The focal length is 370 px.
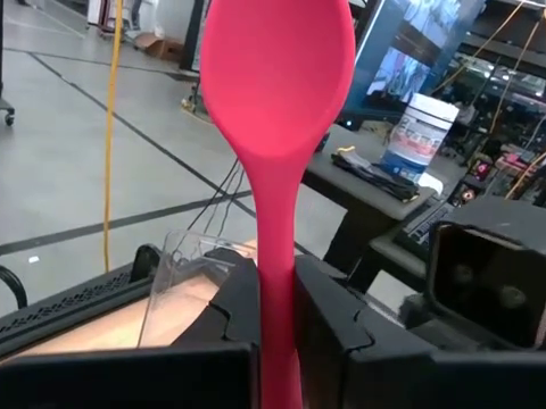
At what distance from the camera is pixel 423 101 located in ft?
2.874

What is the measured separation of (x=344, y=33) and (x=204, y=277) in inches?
21.39

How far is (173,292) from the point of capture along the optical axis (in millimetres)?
536

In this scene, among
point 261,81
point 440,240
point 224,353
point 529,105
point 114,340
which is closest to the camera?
point 224,353

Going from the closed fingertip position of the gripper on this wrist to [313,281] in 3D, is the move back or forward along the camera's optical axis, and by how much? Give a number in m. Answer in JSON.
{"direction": "back", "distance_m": 0.020}

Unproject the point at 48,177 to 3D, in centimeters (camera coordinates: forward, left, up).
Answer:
(219.1, 141.2, 16.8)

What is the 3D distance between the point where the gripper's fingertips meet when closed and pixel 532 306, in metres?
0.103

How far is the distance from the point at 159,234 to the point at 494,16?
454.8 cm

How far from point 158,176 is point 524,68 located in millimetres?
4161

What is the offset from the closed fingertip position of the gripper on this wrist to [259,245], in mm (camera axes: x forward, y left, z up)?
(-15, 4, 10)

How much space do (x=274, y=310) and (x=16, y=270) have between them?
180.7 cm

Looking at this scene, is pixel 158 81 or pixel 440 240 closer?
pixel 440 240

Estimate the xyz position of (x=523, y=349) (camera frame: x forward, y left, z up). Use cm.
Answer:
(15.1, -9.8, -5.7)

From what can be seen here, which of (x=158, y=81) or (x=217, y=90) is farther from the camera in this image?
(x=158, y=81)

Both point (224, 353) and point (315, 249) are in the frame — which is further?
point (315, 249)

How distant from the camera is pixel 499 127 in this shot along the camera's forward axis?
448.5 cm

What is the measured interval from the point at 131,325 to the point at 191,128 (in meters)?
3.765

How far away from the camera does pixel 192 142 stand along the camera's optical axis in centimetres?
363.8

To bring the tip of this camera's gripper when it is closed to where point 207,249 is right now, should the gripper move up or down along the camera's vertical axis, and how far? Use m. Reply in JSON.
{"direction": "down", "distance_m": 0.049}

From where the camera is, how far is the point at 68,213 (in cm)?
197.3

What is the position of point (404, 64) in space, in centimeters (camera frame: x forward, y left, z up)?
(91.8, -31.4, 33.9)

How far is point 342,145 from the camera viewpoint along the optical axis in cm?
103.0

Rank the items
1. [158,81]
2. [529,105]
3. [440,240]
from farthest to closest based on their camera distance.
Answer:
1. [158,81]
2. [529,105]
3. [440,240]

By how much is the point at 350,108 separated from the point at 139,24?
698.1cm

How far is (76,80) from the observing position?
13.162ft

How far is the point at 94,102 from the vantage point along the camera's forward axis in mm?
3609

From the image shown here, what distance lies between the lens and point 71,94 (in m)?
3.553
